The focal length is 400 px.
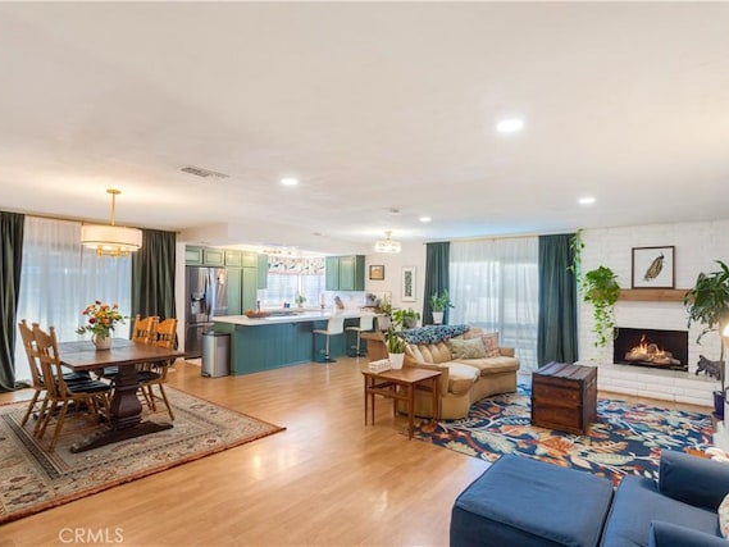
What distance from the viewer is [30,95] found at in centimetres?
203

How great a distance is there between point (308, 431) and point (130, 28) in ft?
11.7

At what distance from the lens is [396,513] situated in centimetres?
263

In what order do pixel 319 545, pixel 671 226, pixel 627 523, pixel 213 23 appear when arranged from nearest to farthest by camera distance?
pixel 213 23, pixel 627 523, pixel 319 545, pixel 671 226

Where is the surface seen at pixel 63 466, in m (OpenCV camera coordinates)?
(-2.35, 1.51, 3.20)

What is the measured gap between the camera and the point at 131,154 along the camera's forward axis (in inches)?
115

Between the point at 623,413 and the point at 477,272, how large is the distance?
3.41 m

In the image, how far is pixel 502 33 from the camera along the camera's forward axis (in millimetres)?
1468

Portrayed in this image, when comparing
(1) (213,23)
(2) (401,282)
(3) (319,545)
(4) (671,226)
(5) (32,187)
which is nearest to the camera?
(1) (213,23)

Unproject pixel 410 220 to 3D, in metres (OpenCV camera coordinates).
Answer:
(0.66, -0.74, 5.71)

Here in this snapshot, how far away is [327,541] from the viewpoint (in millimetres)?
2340

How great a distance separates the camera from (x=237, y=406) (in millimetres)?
4770

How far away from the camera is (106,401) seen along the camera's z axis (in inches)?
162

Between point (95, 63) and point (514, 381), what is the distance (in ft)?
18.3

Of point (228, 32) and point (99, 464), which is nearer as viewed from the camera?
point (228, 32)

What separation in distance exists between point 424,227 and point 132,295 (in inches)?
195

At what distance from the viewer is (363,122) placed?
230 cm

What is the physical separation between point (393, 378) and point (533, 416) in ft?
5.21

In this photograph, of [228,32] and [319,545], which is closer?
[228,32]

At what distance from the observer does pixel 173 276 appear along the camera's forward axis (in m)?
7.28

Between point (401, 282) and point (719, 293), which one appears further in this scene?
point (401, 282)

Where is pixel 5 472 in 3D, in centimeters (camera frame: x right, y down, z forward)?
(-273, 151, 313)

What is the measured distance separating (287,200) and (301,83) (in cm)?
263
